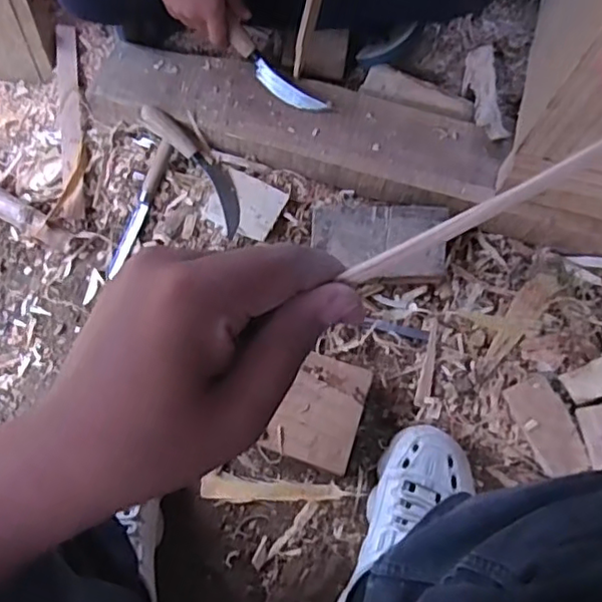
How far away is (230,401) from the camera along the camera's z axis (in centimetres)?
22.3

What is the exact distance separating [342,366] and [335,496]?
14.7cm

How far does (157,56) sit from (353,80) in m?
0.290

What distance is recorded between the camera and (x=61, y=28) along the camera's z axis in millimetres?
943

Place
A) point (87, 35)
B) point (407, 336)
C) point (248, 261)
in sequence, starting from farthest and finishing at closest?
point (87, 35) → point (407, 336) → point (248, 261)

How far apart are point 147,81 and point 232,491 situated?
1.809 ft

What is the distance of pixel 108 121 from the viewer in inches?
34.41

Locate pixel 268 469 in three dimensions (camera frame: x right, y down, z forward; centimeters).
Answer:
(-3.9, 19.5, 74.4)

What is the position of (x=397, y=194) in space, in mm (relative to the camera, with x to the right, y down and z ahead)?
(126, -141, 831)

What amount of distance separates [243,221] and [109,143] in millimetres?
238

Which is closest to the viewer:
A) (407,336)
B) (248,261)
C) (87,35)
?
(248,261)

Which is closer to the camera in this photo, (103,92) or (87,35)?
(103,92)

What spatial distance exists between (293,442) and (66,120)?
1.871 feet

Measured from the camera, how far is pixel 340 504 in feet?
2.405

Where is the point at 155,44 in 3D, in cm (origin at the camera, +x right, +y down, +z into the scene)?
(-22.1, -38.8, 92.0)

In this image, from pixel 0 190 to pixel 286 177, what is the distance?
397 mm

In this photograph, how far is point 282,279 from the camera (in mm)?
225

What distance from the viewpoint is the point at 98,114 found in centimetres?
87.6

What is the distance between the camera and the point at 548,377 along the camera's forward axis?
2.567 feet

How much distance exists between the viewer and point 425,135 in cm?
83.9

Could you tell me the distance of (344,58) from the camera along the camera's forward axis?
2.970 feet

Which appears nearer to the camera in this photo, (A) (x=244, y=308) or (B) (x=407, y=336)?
(A) (x=244, y=308)

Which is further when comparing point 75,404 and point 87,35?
point 87,35
